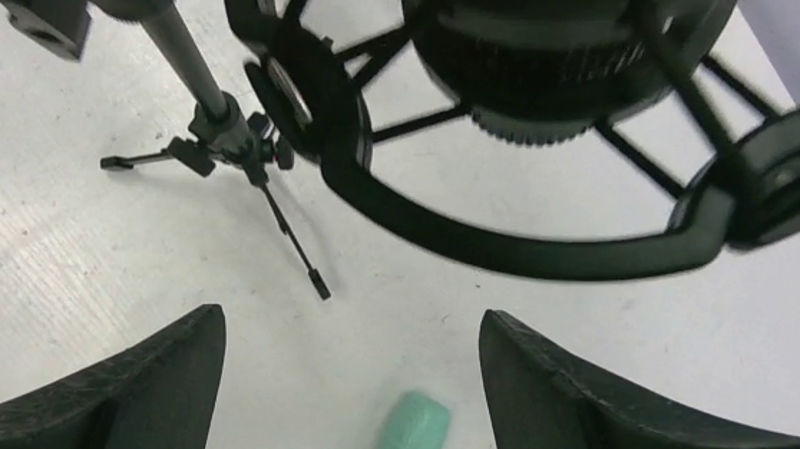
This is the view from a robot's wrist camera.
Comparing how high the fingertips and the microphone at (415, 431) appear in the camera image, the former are higher.
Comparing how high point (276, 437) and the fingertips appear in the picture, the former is lower.
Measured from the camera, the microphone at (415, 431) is 41 cm away.
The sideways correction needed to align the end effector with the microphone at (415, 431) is 4 cm to the right.
